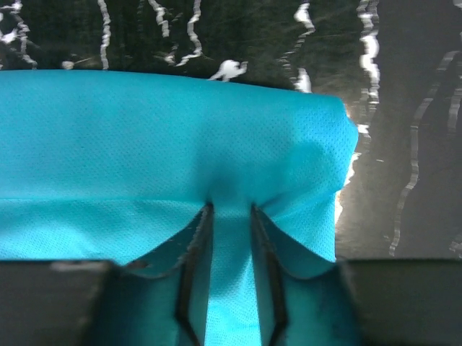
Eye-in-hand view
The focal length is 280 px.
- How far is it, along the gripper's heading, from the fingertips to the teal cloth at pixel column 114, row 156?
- Roughly 0.4 inches
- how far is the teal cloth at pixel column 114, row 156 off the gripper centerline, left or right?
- Left: 2.1 inches
